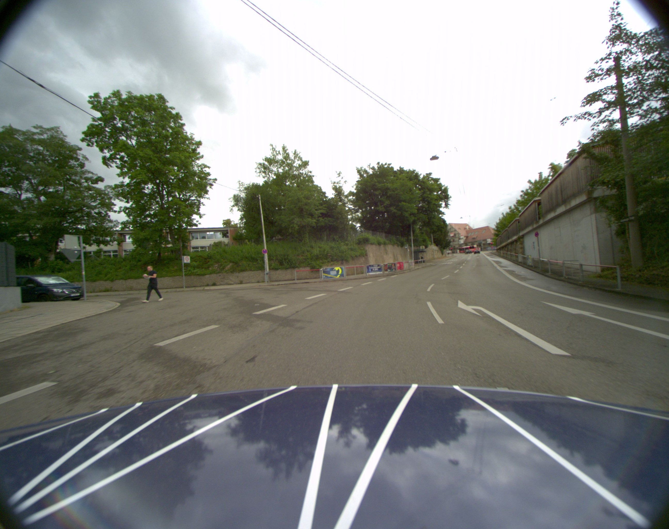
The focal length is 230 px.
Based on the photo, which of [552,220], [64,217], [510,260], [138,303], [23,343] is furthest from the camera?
[510,260]

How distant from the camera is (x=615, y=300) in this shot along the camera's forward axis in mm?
8817

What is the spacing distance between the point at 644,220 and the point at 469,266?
67.0 ft

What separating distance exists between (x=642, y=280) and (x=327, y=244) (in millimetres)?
21926

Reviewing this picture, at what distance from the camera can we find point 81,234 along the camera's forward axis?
2678 centimetres

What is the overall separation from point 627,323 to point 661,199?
8.44m

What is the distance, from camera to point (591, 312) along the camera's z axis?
24.1 ft

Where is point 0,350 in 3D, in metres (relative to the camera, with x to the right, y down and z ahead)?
(-7.77, 1.94, 5.45)

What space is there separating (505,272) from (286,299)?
20.3 meters

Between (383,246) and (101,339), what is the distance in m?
29.4

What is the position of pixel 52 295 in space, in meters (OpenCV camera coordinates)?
(-17.45, 1.76, 14.46)

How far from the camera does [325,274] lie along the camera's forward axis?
19620 millimetres

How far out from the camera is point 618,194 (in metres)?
11.3

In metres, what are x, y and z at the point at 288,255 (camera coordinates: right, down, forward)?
(-4.75, -1.19, 23.75)

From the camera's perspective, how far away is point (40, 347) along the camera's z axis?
5.43 m

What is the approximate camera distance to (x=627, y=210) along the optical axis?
10.3 meters

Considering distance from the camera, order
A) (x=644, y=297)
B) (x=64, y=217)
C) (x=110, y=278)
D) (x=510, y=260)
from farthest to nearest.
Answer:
(x=510, y=260), (x=64, y=217), (x=110, y=278), (x=644, y=297)

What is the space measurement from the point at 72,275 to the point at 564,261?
4416cm

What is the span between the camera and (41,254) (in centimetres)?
2389

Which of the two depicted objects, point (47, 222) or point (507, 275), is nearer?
point (507, 275)

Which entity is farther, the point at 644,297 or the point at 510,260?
the point at 510,260

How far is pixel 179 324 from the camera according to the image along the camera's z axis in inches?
278

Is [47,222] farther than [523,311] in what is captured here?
Yes
